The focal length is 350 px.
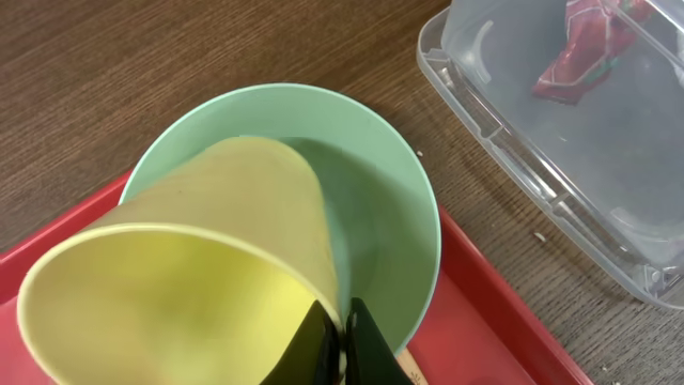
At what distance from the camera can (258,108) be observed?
0.145m

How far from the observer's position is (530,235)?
0.571 feet

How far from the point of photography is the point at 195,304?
0.125 meters

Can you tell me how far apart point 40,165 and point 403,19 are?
22.1 centimetres

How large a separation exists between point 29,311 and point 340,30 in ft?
0.628

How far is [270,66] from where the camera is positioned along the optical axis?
7.90 inches

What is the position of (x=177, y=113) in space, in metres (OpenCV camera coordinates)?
(-0.092, -0.044, 0.193)

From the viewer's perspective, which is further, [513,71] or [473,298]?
[513,71]

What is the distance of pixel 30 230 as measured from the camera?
177 mm

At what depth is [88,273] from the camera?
9.3cm

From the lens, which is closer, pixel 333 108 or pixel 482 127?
pixel 333 108

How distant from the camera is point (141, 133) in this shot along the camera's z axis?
0.625ft

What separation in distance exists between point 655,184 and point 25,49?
1.189 feet

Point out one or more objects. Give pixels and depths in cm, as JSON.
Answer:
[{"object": "light green bowl", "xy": [386, 203], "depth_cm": 15.9}, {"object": "yellow cup", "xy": [183, 266], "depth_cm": 12.4}]

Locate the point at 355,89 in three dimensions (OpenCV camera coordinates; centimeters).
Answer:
(0.7, -5.9, 19.6)

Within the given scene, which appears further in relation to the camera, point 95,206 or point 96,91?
point 96,91

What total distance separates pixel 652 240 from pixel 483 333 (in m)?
0.098

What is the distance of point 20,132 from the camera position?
0.627 feet
